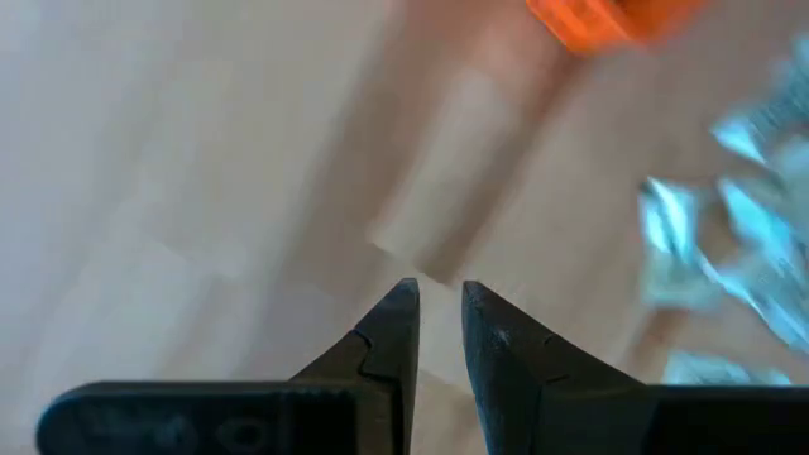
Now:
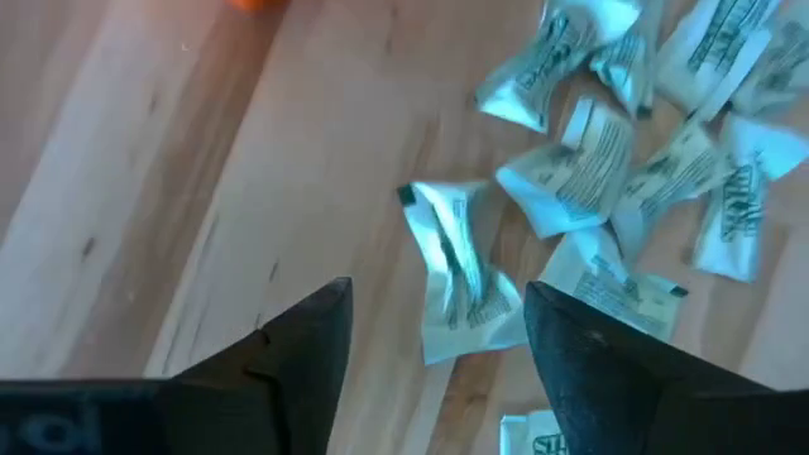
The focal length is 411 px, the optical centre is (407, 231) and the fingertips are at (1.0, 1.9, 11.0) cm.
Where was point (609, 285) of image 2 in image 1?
[789, 285]
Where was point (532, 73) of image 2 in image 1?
[767, 119]
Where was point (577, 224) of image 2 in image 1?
[775, 239]
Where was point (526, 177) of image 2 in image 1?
[749, 198]
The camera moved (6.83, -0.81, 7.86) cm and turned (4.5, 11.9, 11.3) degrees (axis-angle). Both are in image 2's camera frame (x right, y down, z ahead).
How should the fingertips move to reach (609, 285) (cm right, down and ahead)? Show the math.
In image 1: (789, 285)
Lens distortion: too large to triangulate
Depth by eye ~ 14.1 cm
Right of the camera = (x - centre x) * depth / focal length = (609 - 407) * 14.1 / 411 = 6.9 cm
Down from the camera = (y - centre y) * depth / focal length = (285 - 231) * 14.1 / 411 = 1.9 cm
From the fingertips = (right, down, depth) - fingertips = (6.9, 1.9, 14.1) - (1.0, 1.9, 11.0) = (5.9, 0.0, 3.1) cm
Between the fingers? no
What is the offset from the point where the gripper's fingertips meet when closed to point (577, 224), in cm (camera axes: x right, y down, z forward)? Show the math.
In image 1: (775, 239)
Lens distortion: too large to triangulate
Depth by eye ~ 13.3 cm
Right of the camera = (x - centre x) * depth / focal length = (577 - 407) * 13.3 / 411 = 5.5 cm
Down from the camera = (y - centre y) * depth / focal length = (224 - 231) * 13.3 / 411 = -0.2 cm
From the fingertips = (right, down, depth) - fingertips = (5.5, -0.2, 13.3) - (1.0, 1.9, 11.0) = (4.5, -2.1, 2.3) cm
Between the fingers? no
